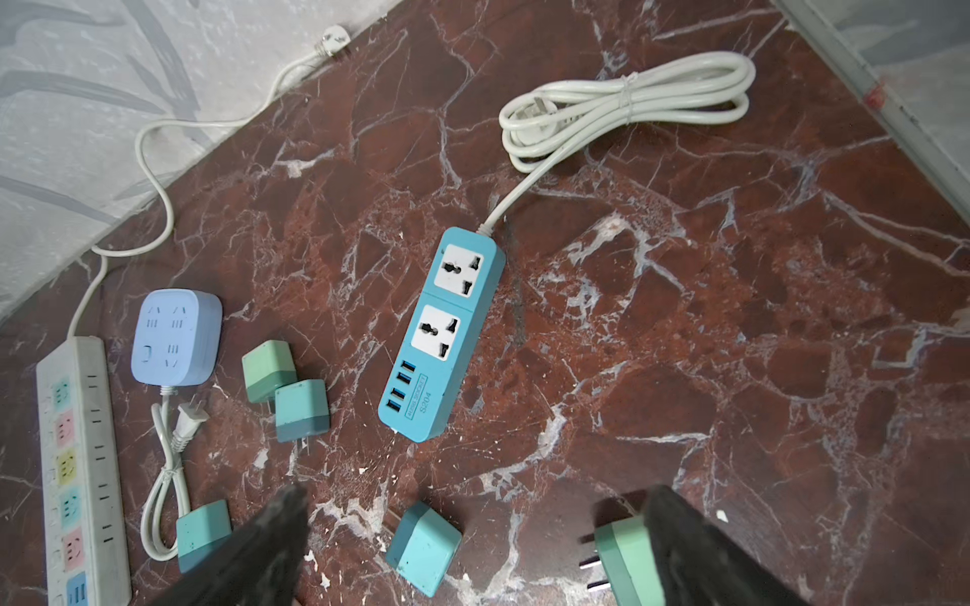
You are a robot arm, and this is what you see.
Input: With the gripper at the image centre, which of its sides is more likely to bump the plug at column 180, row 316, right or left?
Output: Left.
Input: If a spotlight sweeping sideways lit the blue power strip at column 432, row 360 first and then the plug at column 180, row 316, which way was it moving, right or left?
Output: Left.
